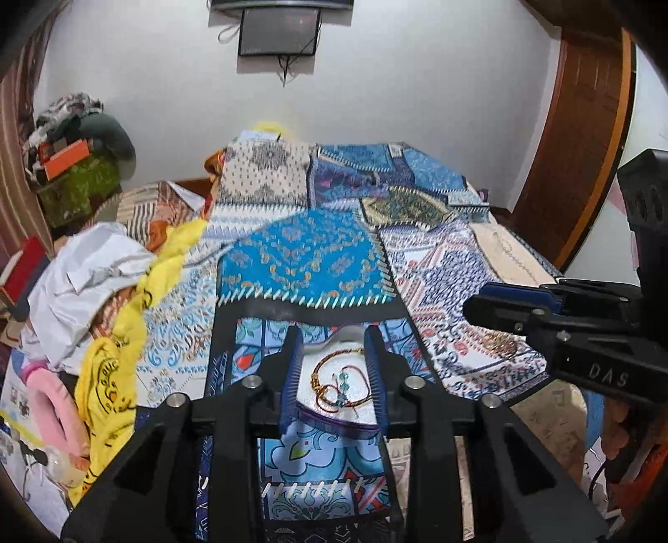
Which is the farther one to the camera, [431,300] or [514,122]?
[514,122]

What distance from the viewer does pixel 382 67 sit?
1.112 meters

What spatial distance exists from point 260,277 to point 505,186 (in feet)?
7.679

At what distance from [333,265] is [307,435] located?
215mm

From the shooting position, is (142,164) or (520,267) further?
(142,164)

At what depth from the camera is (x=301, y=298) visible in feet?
0.965

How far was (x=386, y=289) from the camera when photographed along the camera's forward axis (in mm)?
326

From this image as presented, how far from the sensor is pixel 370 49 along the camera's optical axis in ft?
3.385

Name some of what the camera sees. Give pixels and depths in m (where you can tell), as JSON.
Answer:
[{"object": "red-and-gold bracelet", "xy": [338, 382]}, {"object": "quilt", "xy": [309, 259], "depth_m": 0.345}]

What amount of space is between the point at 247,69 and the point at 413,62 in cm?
95.3

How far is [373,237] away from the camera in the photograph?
38.9 cm

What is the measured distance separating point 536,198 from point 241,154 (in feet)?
7.115

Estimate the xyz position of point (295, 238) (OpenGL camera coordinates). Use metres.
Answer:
(-0.057, 0.045, -0.368)

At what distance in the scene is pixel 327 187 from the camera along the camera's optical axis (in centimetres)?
66.0

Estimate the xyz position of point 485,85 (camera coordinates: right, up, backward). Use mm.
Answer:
(1037, 1271, -1194)

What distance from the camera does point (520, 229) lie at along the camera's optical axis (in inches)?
71.47

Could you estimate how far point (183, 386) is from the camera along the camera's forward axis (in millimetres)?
218

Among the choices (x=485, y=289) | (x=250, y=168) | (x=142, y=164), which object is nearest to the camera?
(x=485, y=289)
